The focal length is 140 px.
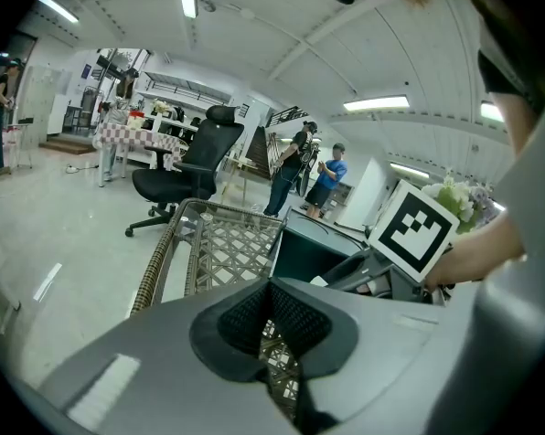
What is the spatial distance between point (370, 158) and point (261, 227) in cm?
445.9

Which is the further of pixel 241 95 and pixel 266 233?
pixel 241 95

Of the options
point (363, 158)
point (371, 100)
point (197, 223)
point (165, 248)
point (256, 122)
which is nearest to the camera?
point (165, 248)

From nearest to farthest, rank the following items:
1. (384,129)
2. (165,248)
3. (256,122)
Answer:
(165,248)
(384,129)
(256,122)

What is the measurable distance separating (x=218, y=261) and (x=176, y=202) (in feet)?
2.526

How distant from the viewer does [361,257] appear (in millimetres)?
180

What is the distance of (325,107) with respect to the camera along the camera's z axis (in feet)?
9.486

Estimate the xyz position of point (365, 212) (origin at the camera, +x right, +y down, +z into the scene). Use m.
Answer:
(3.247, -0.156, 4.317)

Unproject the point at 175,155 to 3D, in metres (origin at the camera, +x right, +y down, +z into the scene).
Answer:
(-1.336, -0.841, 1.554)

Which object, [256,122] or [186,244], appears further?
[256,122]

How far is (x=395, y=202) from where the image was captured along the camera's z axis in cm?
10.1

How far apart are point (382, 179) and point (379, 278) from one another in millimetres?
5417

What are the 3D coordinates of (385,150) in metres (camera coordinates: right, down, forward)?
(3.496, -2.043, 3.301)

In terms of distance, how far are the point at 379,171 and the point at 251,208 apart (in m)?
4.257

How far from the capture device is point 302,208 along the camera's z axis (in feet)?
14.350

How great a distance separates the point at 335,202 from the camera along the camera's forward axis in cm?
393.1

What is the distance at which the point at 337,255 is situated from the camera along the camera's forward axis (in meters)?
0.250

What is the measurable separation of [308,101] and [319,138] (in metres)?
1.969

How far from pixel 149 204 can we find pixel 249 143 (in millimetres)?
4513

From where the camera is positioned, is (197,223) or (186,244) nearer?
(186,244)

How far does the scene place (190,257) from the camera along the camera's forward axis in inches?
7.72

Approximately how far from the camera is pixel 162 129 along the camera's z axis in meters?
2.149

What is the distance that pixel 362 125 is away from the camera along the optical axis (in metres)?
2.790
